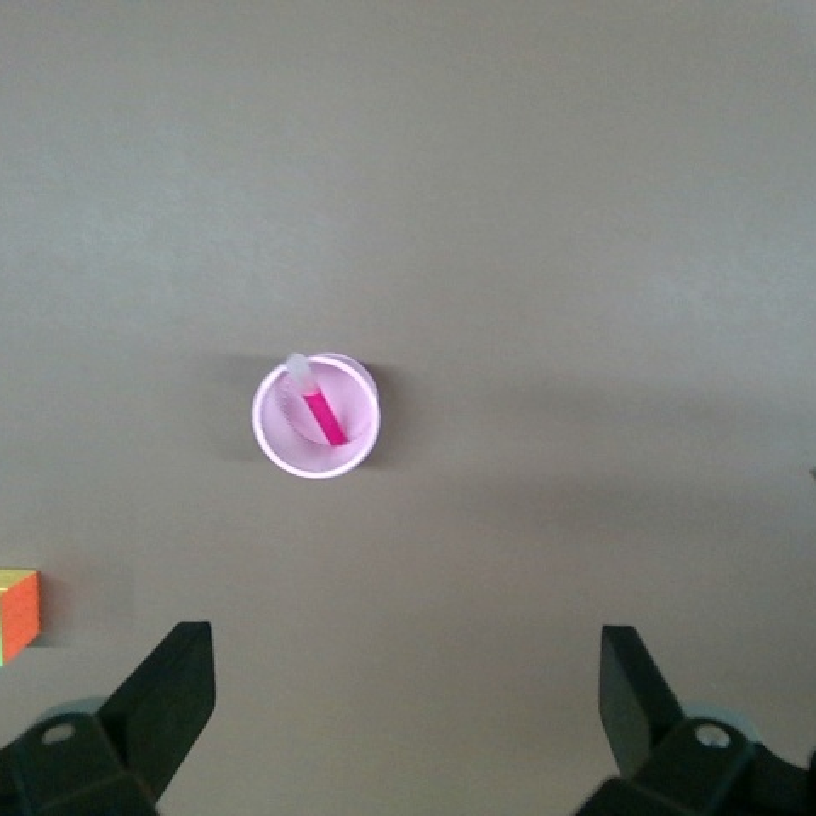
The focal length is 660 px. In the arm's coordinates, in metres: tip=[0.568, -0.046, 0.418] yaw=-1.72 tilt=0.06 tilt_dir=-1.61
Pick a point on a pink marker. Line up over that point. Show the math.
Pink marker: pixel (298, 366)
Where the gripper would land: (409, 447)
Error right in the picture ≈ -0.076 m
Error up in the picture ≈ 0.075 m
Picture right, in the arm's axes = (cos(yaw), sin(yaw)) = (cos(-1.72), sin(-1.72)) = (-0.149, -0.989)
Picture up, in the arm's axes = (-sin(yaw), cos(yaw)) = (0.989, -0.149)
Move = error right · picture right + error up · picture up = -0.076 · (-0.149, -0.989) + 0.075 · (0.989, -0.149) = (0.085, 0.064) m
Goal = tip + move = (0.568, -0.046) + (0.085, 0.064) = (0.653, 0.018) m
Distance to move = √(0.085² + 0.064²) = 0.106 m
Already lined up (within 0.02 m)? 0.106 ≥ 0.02, so no
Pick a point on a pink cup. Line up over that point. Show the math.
Pink cup: pixel (291, 437)
Where the gripper would land: (409, 447)
Error right in the picture ≈ -0.097 m
Error up in the picture ≈ 0.016 m
Picture right, in the arm's axes = (cos(yaw), sin(yaw)) = (cos(-1.72), sin(-1.72)) = (-0.149, -0.989)
Picture up, in the arm's axes = (-sin(yaw), cos(yaw)) = (0.989, -0.149)
Move = error right · picture right + error up · picture up = -0.097 · (-0.149, -0.989) + 0.016 · (0.989, -0.149) = (0.030, 0.094) m
Goal = tip + move = (0.568, -0.046) + (0.030, 0.094) = (0.598, 0.048) m
Distance to move = √(0.030² + 0.094²) = 0.099 m
Already lined up (within 0.02 m)? 0.099 ≥ 0.02, so no
